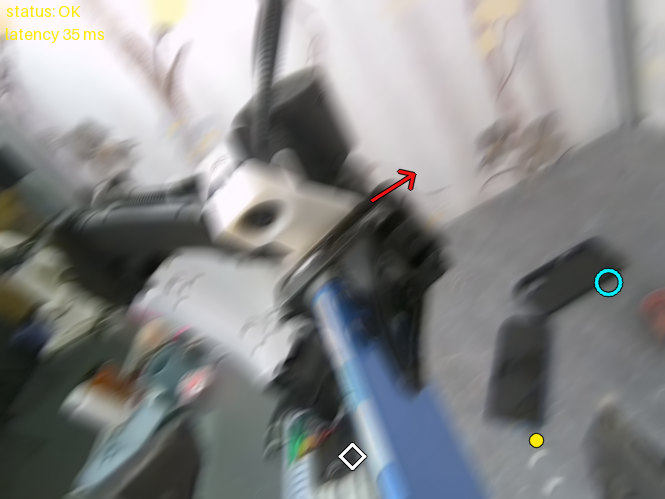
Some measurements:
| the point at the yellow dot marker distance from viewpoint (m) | 0.46 |
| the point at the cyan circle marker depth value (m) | 0.53 |
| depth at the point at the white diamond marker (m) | 0.57 |
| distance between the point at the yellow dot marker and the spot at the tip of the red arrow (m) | 0.51 |
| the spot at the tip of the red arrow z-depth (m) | 0.80 |
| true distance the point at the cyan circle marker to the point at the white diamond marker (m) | 0.44 |
